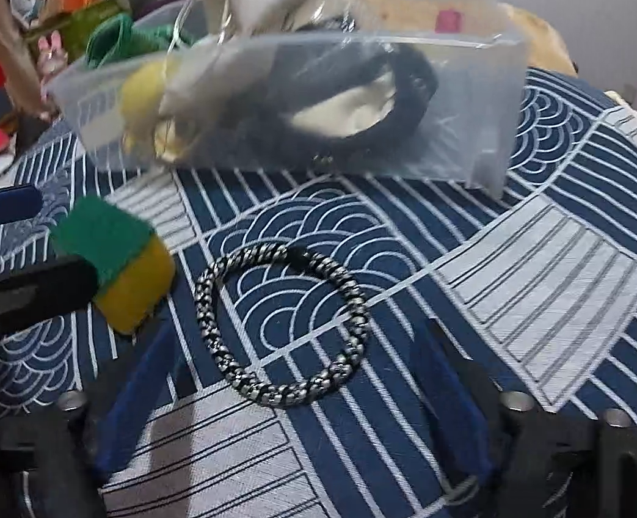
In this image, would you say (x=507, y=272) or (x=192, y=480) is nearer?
(x=192, y=480)

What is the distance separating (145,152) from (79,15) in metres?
1.471

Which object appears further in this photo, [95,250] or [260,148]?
[260,148]

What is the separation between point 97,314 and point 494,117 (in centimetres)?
19.1

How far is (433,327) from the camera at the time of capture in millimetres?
106

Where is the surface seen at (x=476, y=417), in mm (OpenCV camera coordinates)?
(35, 35, 72)

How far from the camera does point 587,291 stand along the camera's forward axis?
12.2cm

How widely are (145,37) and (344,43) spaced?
0.135 meters

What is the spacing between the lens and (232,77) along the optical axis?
0.481ft

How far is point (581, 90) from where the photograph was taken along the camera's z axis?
19.1 centimetres

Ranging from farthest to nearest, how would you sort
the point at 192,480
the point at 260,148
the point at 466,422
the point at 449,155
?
the point at 260,148 > the point at 449,155 > the point at 192,480 > the point at 466,422

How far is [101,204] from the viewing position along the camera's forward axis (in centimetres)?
15.0

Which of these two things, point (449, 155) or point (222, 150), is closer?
point (449, 155)

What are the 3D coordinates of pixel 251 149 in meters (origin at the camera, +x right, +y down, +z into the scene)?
(-0.033, -0.054, 0.182)

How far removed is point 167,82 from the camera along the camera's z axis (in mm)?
153

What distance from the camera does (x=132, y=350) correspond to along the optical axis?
0.303 ft

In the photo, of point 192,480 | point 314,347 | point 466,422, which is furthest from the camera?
point 314,347

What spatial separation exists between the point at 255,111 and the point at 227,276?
0.247ft

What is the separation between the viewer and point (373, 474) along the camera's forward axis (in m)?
0.099

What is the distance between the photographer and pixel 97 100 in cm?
16.9

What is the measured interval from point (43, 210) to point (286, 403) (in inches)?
8.65

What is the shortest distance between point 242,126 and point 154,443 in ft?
0.468

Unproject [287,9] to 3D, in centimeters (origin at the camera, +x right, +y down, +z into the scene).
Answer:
(-1.3, -12.2, 15.5)
